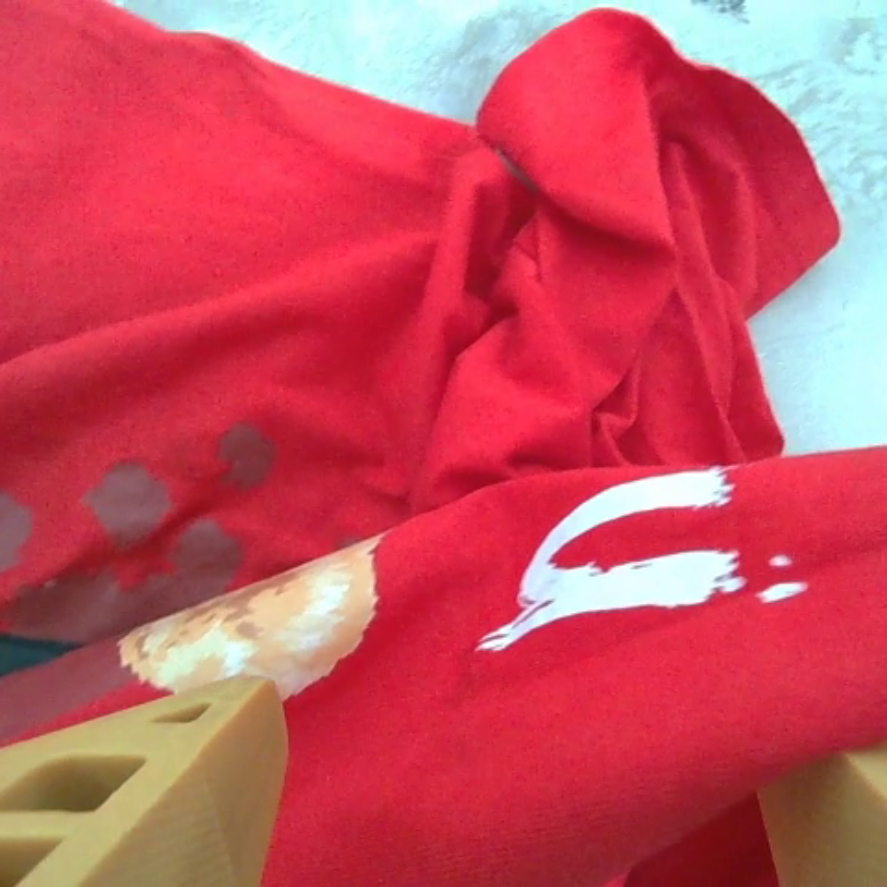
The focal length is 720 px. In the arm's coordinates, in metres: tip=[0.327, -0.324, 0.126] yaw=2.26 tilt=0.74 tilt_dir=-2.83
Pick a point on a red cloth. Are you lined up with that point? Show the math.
Red cloth: pixel (255, 313)
Spot straight below the gripper: (437, 672)
Gap right in the image ≈ -0.038 m
Gap up in the image ≈ 0.086 m
Image right, in the arm's axes = (cos(yaw), sin(yaw)) = (cos(2.26), sin(2.26)) = (-0.636, 0.772)
Image up, in the arm's axes = (-sin(yaw), cos(yaw)) = (-0.772, -0.636)
Move = gap right × image right + gap up × image up = -0.038 × (-0.636, 0.772) + 0.086 × (-0.772, -0.636) = (-0.042, -0.084) m
New position = tip + move = (0.327, -0.324) + (-0.042, -0.084) = (0.285, -0.408) m
Length of the move = √((-0.042)² + (-0.084)²) = 0.094 m
Lined up (within 0.02 m)? 0.094 ≥ 0.02, so no
